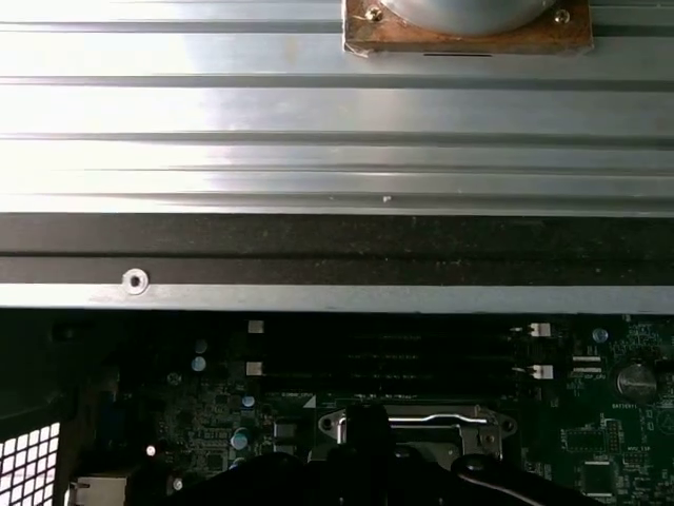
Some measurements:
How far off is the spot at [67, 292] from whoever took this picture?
7.9 centimeters
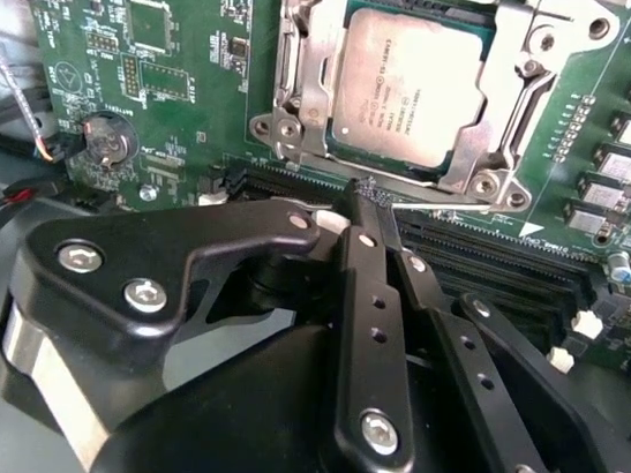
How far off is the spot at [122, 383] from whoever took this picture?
7.0 centimeters
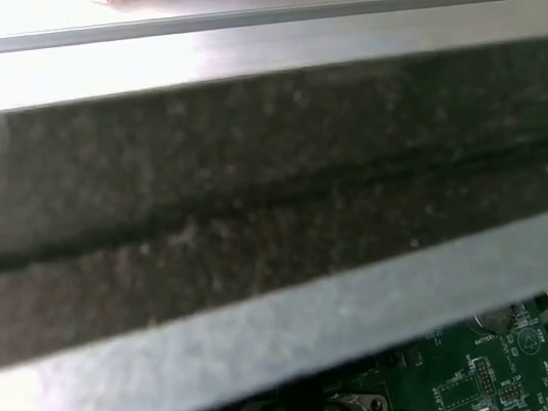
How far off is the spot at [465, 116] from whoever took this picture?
2.8 centimeters
